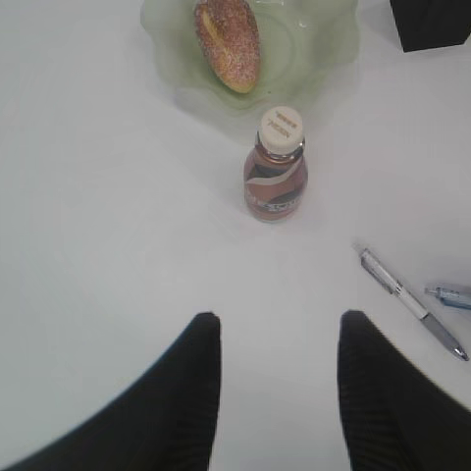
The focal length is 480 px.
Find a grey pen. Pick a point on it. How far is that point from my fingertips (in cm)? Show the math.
Where the fingertips would meet: pixel (280, 346), depth ≈ 12.0 cm
Grey pen: pixel (370, 262), depth ≈ 47.3 cm
Forward = object depth − fingertip depth = 47.3 − 12.0 = 35.3 cm
Right of the fingertips ≈ 9.5 cm
Down from the fingertips ≈ 1.0 cm
Total distance = √(forward² + right² + down²) = √(35.3² + 9.5² + 1.0²) = 36.6 cm
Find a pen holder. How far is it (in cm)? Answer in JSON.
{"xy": [429, 24], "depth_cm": 50.5}
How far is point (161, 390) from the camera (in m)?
0.08
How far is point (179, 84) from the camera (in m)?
0.47
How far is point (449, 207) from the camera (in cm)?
49.8
